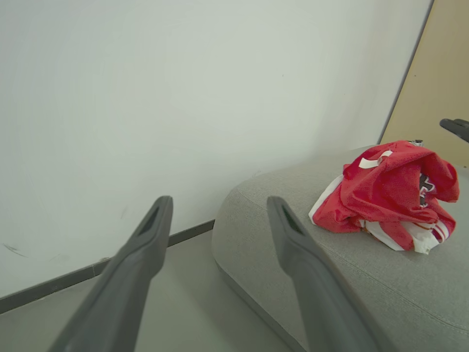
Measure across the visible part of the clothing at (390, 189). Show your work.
Real size ~ 18.2 cm
Edges: (376, 237), (405, 140)
Size in the image = sqrt((405 - 376)**2 + (237 - 140)**2) = 101 px
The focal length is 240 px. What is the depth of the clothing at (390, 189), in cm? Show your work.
Distance = focal length * real size / size in the image = 240 * 18.2 / 101 = 43.2 cm
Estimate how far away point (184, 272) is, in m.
0.81
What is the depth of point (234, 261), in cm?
61.3
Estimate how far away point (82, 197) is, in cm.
61.6
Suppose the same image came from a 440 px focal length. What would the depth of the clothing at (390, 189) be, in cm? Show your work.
Distance = focal length * real size / size in the image = 440 * 18.2 / 101 = 79.3 cm
